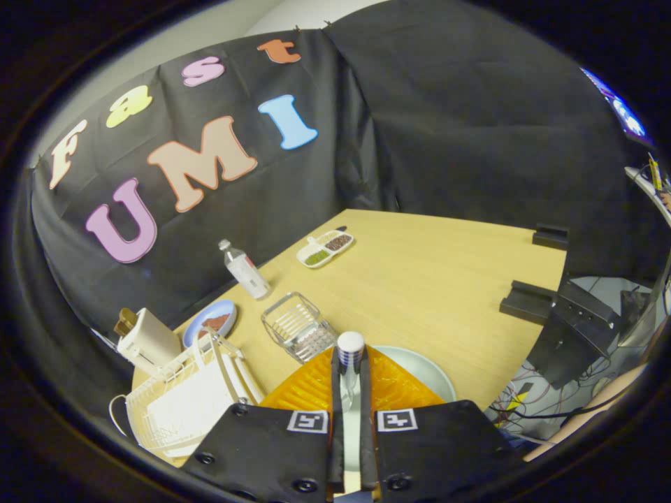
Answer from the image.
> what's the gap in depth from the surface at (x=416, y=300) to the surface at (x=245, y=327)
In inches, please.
5.0 inches
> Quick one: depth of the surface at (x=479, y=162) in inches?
28.1 inches
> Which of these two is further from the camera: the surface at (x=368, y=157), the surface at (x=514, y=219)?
the surface at (x=368, y=157)
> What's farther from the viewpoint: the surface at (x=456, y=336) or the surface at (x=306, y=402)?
the surface at (x=456, y=336)
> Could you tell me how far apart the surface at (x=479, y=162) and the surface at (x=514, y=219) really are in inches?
12.1 inches
